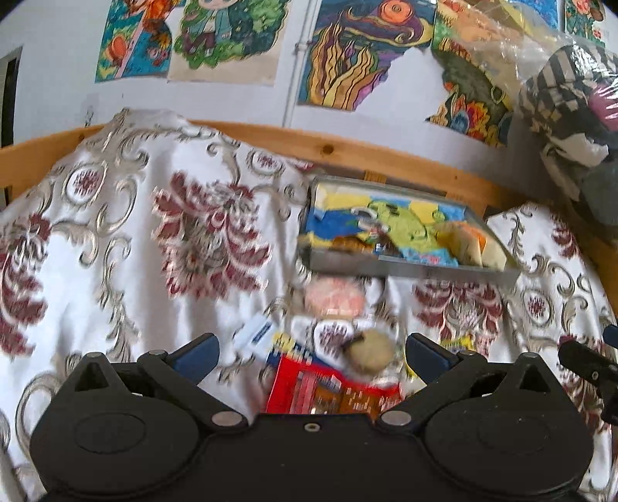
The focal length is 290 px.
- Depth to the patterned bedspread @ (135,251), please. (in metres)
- 0.261 metres
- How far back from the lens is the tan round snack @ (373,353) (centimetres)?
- 27.8 centimetres
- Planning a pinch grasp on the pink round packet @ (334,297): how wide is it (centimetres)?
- 7.6 centimetres
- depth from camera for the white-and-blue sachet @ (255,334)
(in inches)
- 11.0 inches
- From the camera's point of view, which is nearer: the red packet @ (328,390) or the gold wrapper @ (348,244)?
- The red packet
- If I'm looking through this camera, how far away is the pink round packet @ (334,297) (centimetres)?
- 34.4 centimetres
